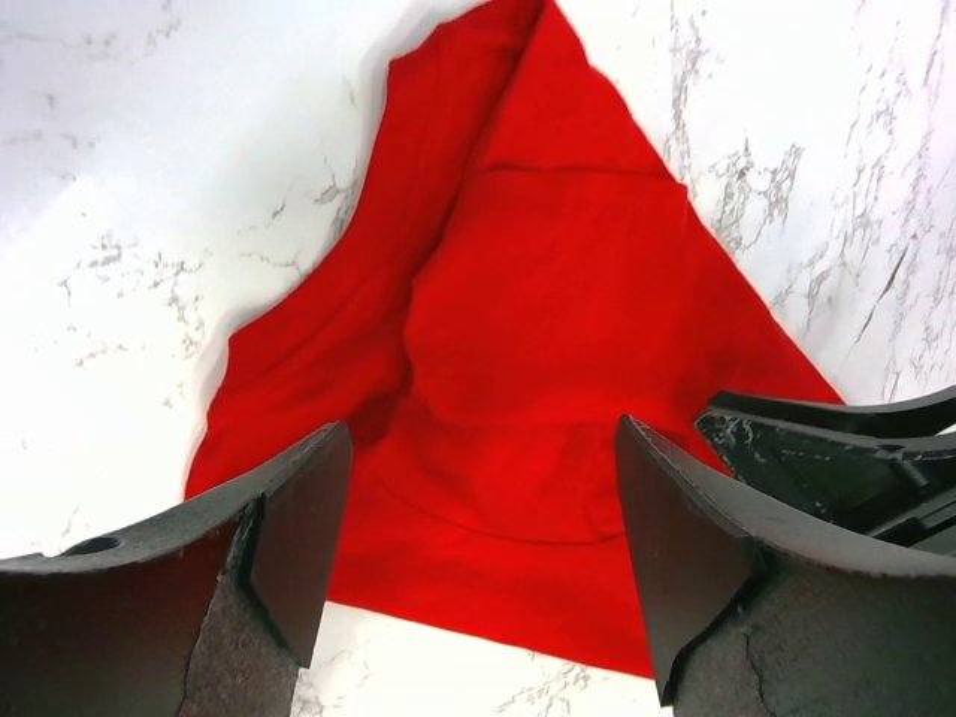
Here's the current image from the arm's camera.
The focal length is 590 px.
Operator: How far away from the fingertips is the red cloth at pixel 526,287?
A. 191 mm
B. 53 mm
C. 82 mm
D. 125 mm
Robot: D. 125 mm
